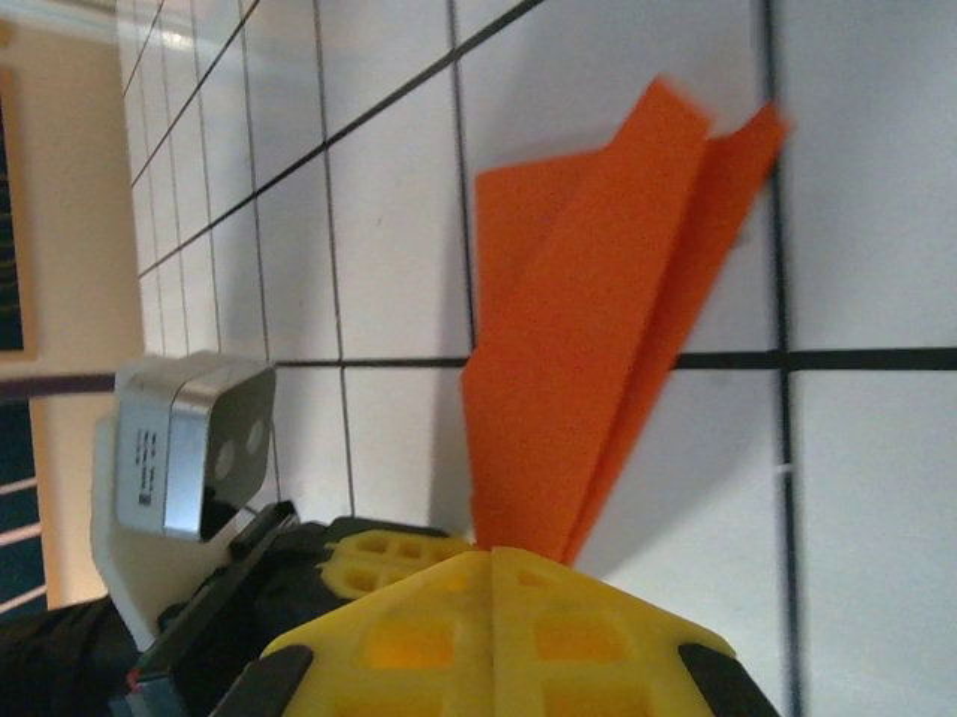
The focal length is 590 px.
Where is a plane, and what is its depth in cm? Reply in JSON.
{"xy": [591, 359], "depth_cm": 14.7}
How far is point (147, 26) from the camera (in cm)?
53.2
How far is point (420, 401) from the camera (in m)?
0.222
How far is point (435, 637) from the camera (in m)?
0.070
